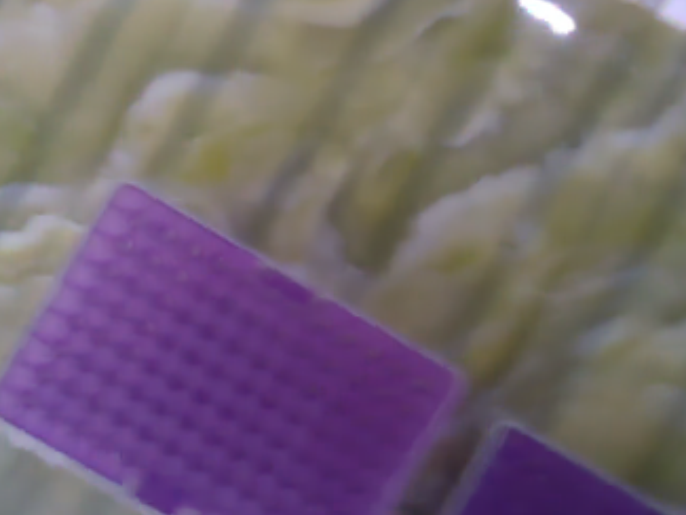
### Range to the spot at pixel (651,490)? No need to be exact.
13 inches.

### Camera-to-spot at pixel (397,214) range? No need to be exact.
13 inches.

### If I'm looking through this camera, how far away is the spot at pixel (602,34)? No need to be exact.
13 inches.

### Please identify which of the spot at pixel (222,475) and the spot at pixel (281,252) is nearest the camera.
The spot at pixel (222,475).

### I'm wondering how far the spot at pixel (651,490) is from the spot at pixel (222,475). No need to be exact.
6 inches.

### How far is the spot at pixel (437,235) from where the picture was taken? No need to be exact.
13 inches.

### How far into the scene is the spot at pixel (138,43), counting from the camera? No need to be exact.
13 inches.

